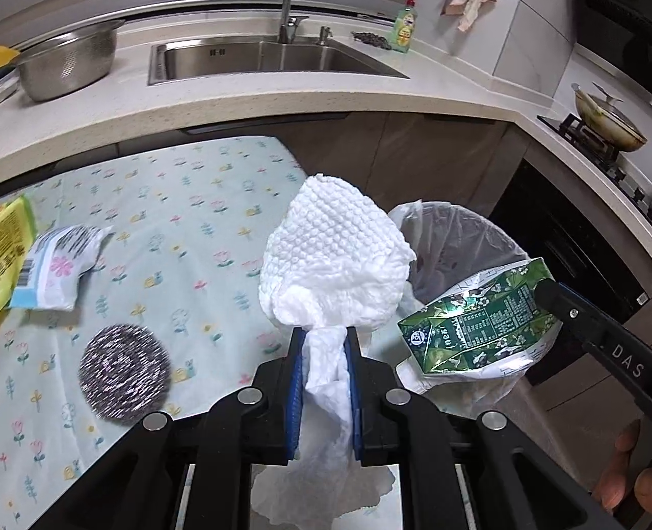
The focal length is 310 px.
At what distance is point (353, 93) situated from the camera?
0.494 m

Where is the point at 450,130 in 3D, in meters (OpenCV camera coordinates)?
(0.321, -0.342, 0.705)

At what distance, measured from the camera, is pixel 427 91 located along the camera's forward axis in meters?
0.596

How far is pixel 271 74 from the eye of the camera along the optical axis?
489 millimetres

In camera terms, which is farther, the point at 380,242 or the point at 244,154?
the point at 244,154

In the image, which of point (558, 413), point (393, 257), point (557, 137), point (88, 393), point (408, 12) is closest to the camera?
point (393, 257)

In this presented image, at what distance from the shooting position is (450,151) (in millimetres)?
776

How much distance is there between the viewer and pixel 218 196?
352 mm

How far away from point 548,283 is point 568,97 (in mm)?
1445

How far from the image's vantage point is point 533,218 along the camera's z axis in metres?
0.839

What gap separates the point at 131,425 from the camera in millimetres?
179

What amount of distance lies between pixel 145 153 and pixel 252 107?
178mm

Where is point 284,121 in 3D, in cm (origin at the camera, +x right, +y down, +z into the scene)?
(-6.9, -23.8, 48.0)

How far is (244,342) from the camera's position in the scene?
0.244 metres

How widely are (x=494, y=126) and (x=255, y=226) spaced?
0.820 m

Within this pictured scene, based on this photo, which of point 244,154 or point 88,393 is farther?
point 244,154

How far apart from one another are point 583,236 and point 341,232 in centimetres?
93.5

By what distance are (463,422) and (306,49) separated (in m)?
1.002

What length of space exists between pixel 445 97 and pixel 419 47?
0.599 m

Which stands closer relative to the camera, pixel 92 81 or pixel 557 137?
pixel 92 81

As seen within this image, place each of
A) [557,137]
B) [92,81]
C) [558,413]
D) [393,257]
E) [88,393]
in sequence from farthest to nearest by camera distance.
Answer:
[558,413] > [557,137] > [92,81] > [88,393] > [393,257]

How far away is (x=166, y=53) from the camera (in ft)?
2.053

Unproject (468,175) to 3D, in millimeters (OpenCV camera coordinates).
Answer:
(462, -286, 915)
